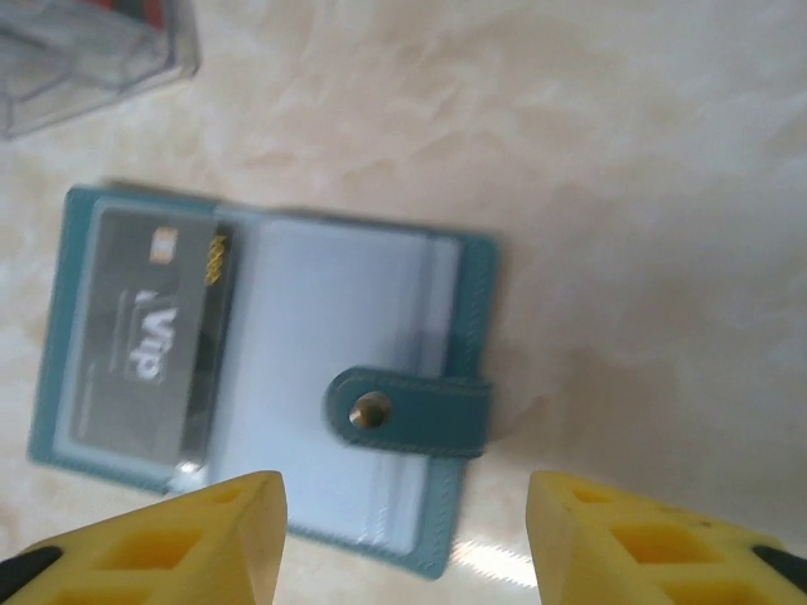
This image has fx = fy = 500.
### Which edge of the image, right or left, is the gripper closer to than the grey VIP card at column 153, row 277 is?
right

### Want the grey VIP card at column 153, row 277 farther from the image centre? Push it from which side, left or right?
right

